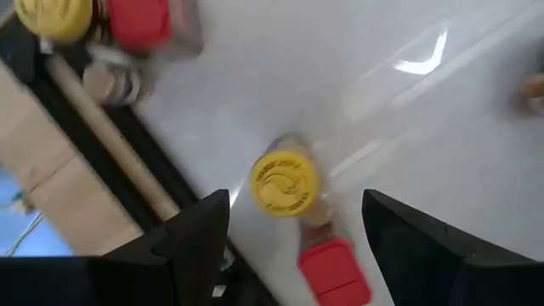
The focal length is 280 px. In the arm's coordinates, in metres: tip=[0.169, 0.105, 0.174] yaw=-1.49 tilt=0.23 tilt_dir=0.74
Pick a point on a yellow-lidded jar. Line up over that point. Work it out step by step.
Yellow-lidded jar: pixel (284, 184)
Spot straight below the gripper: (305, 167)
Error right in the image ~ -0.013 m
Error up in the image ~ -0.011 m
Image right, in the arm's axes = (cos(yaw), sin(yaw)) = (cos(-1.49), sin(-1.49)) = (0.081, -0.997)
Image up, in the arm's axes = (-sin(yaw), cos(yaw)) = (0.997, 0.081)
Move = error right * image right + error up * image up = -0.013 * (0.081, -0.997) + (-0.011) * (0.997, 0.081) = (-0.012, 0.012) m
Target = tip + move = (0.169, 0.105) + (-0.012, 0.012) = (0.157, 0.117) m
Distance to move = sqrt((-0.012)**2 + 0.012**2) = 0.017 m
Lined up already (within 0.02 m)? 0.017 < 0.02, so yes
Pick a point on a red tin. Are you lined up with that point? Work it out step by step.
Red tin: pixel (335, 271)
Spot straight below the gripper: (305, 167)
Error right in the image ~ 0.025 m
Error up in the image ~ -0.097 m
Image right, in the arm's axes = (cos(yaw), sin(yaw)) = (cos(-1.49), sin(-1.49)) = (0.081, -0.997)
Image up, in the arm's axes = (-sin(yaw), cos(yaw)) = (0.997, 0.081)
Move = error right * image right + error up * image up = 0.025 * (0.081, -0.997) + (-0.097) * (0.997, 0.081) = (-0.095, -0.033) m
Target = tip + move = (0.169, 0.105) + (-0.095, -0.033) = (0.074, 0.072) m
Distance to move = sqrt((-0.095)**2 + (-0.033)**2) = 0.101 m
Lined up (within 0.02 m)? 0.101 >= 0.02, so no
